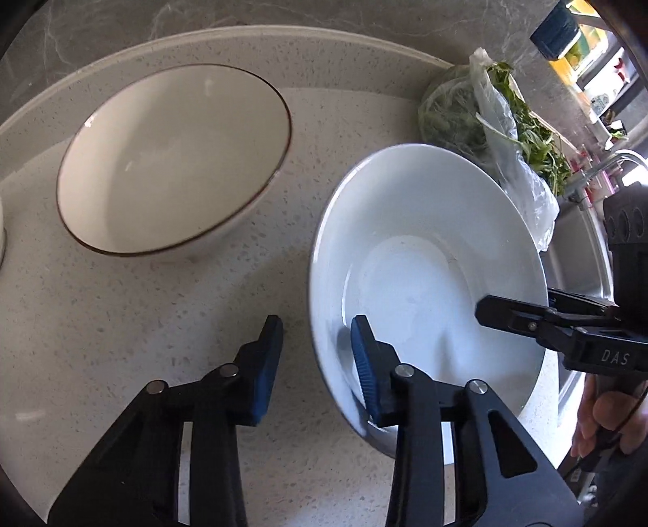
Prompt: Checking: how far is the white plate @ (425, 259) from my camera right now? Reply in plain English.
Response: Depth: 0.162 m.

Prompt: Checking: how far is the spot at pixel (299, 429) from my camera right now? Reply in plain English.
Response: Depth: 0.135 m.

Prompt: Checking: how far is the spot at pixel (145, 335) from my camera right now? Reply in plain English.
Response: Depth: 0.124 m.

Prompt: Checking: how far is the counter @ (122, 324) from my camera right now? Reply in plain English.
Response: Depth: 0.121 m.

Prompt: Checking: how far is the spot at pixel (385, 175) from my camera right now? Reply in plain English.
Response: Depth: 0.128 m.

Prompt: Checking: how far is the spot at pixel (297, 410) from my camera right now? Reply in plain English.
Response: Depth: 0.139 m.

